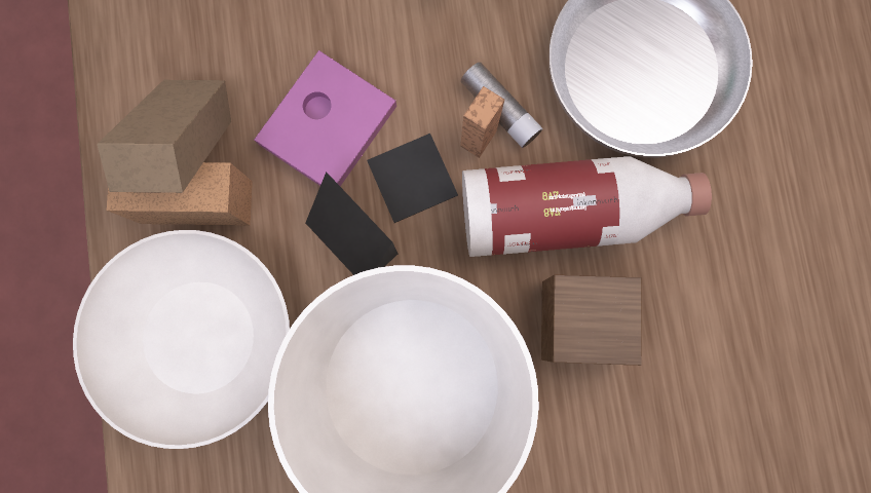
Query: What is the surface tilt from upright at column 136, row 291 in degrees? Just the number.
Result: 51
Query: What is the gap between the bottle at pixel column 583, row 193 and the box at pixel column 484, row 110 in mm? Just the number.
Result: 17
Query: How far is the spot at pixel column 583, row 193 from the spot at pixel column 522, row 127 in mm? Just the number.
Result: 80
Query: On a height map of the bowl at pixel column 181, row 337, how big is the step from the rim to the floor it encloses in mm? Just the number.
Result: 34
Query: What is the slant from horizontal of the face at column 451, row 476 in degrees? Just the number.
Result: 83
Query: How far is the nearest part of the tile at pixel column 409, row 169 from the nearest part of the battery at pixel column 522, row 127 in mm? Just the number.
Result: 43
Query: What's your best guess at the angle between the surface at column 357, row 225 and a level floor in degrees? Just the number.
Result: 61
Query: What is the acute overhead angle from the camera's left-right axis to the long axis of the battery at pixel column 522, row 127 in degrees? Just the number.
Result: 49
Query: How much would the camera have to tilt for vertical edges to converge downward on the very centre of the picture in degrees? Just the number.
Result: 8
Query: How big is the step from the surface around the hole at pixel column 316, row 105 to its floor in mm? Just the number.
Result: 11
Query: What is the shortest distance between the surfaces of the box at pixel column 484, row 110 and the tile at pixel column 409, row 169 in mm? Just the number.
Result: 17
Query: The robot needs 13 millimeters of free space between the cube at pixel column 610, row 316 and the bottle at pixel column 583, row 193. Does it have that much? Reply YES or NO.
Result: YES
